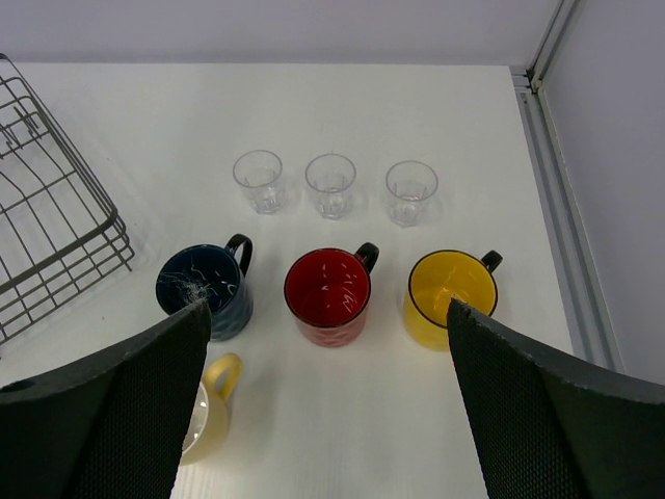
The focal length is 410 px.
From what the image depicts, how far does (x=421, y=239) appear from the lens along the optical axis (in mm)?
535

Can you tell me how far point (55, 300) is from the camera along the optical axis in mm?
508

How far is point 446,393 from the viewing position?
0.438 meters

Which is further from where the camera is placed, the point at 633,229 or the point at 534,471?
the point at 633,229

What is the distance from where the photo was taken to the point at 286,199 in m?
0.579

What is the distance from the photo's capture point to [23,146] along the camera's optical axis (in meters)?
0.637

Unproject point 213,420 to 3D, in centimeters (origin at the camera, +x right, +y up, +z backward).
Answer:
(-10.3, -15.0, -35.6)

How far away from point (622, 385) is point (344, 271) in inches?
15.08

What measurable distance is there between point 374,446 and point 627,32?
1.883 ft

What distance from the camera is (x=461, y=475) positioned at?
399 mm

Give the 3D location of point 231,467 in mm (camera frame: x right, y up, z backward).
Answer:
(-101, -221, -411)

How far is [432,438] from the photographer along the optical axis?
1.369 ft

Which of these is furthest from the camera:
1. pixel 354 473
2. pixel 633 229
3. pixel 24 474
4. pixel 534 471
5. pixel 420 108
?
pixel 420 108

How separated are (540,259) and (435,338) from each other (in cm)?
20.1

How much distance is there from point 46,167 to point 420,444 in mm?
653

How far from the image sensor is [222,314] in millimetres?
414

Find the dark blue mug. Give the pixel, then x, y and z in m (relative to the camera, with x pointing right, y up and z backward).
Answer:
[201,291], at (-0.148, -0.047, -0.463)

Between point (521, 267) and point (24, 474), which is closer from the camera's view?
point (24, 474)
